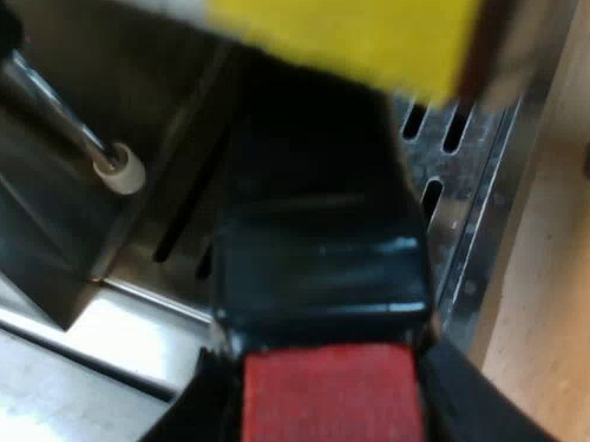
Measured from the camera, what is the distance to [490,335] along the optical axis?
0.868 feet

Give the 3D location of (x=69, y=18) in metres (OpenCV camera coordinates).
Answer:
(-0.057, -0.052, 0.183)

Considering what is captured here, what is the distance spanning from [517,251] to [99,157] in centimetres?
17.7

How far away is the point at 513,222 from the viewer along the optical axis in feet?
0.863

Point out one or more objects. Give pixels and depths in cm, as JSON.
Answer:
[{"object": "wooden worktop", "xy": [584, 305], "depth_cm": 29.0}]

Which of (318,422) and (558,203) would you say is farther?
(558,203)

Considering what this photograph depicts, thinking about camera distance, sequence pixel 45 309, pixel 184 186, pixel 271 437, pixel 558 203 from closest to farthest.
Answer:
pixel 271 437 < pixel 45 309 < pixel 184 186 < pixel 558 203

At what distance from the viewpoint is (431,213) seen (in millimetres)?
250

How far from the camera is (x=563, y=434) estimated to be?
267 mm

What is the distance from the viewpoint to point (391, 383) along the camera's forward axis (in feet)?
0.291

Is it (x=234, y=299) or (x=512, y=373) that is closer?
(x=234, y=299)

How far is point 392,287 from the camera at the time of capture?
91 mm

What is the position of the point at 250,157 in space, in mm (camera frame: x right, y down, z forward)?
(-6, -9, 104)

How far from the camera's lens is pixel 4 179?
19.1cm

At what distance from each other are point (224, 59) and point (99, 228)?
8.7 cm

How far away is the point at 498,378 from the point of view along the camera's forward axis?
27.7 centimetres

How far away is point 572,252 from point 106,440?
198 mm

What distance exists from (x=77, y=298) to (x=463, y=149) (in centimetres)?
14.6
